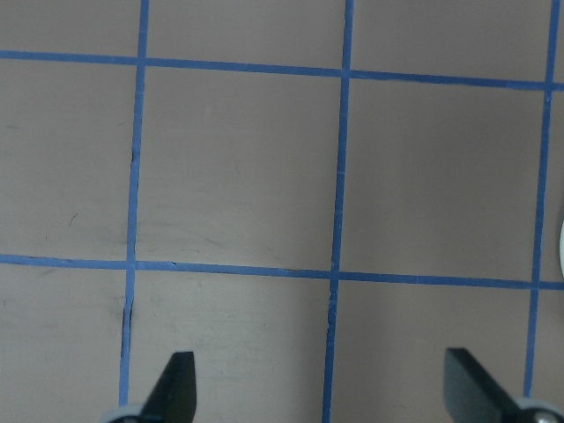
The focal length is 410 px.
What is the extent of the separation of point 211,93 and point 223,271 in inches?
8.24

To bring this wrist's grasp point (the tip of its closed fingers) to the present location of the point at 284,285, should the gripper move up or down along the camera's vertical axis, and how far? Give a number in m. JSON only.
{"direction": "down", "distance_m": 0.030}

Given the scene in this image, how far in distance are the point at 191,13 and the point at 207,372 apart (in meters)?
0.422

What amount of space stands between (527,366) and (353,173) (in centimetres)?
31.2

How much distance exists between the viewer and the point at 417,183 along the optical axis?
0.482 meters

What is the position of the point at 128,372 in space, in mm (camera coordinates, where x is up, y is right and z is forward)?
(-191, -186, 480)

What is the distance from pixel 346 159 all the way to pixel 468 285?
0.682ft

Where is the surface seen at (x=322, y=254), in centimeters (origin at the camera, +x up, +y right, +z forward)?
(-5.1, 4.3, 48.2)

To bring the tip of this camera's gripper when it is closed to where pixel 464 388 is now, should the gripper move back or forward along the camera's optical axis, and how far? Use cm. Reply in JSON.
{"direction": "back", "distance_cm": 3.3}

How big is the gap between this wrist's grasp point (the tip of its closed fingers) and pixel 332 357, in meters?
0.346

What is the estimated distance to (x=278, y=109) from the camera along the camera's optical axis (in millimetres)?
479

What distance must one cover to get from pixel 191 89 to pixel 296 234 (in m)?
0.210

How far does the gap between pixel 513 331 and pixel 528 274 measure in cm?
7.1

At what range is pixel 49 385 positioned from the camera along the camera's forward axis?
478 millimetres

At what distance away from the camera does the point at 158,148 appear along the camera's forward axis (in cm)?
47.7

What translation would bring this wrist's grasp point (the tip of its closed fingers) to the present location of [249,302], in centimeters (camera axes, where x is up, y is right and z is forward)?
(-5.0, -5.4, 32.0)

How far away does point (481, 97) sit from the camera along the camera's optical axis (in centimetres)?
48.3

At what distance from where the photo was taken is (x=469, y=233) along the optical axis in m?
0.484

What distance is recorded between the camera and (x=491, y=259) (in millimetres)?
485

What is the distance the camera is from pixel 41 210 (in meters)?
0.476

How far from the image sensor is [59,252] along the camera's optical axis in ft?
1.564

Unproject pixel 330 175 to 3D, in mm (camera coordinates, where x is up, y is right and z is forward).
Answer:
(41, 53, 481)
